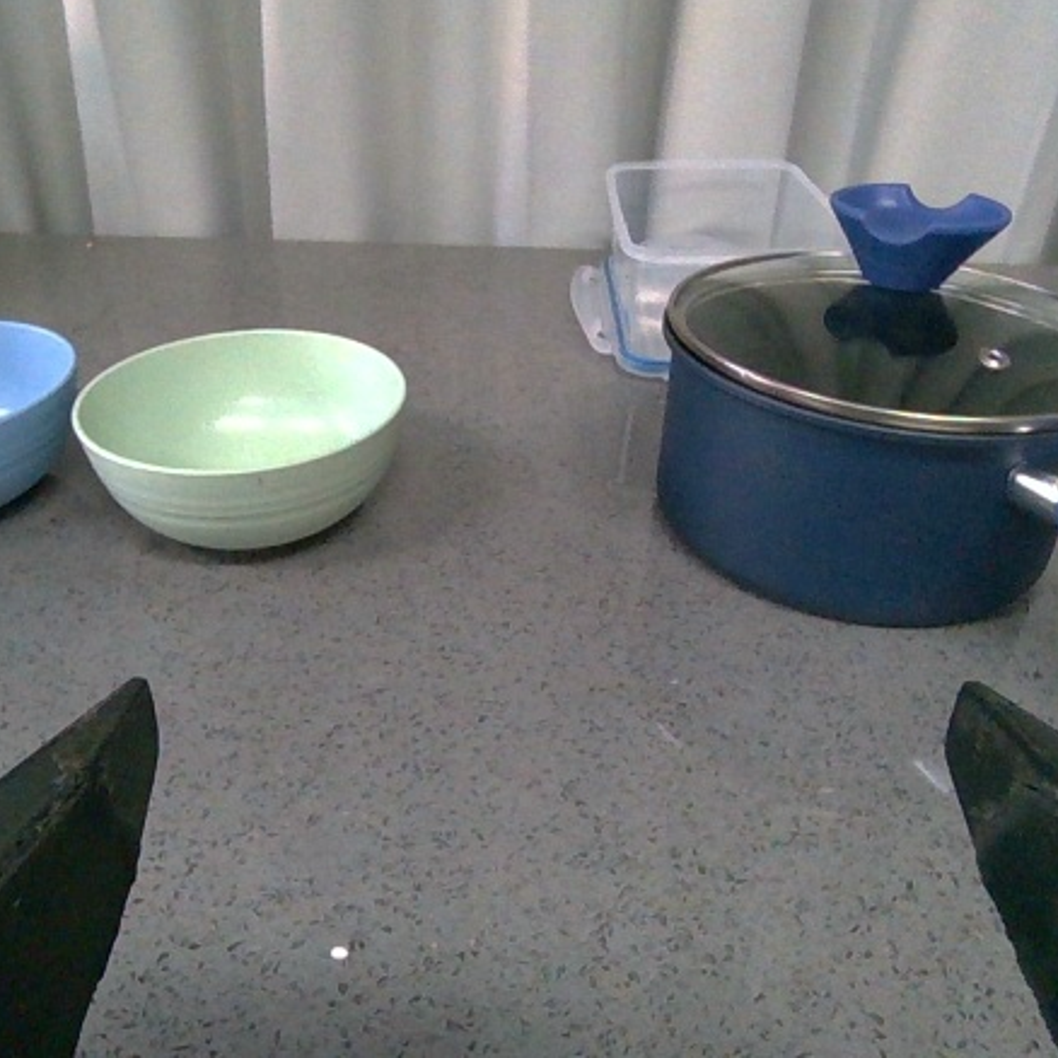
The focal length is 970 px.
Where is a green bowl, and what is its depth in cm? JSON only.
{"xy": [242, 440], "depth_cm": 45.0}
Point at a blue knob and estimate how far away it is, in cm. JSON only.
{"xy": [907, 242], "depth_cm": 33.3}
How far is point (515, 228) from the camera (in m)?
0.756
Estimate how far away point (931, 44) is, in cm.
65.9
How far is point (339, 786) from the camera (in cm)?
28.8
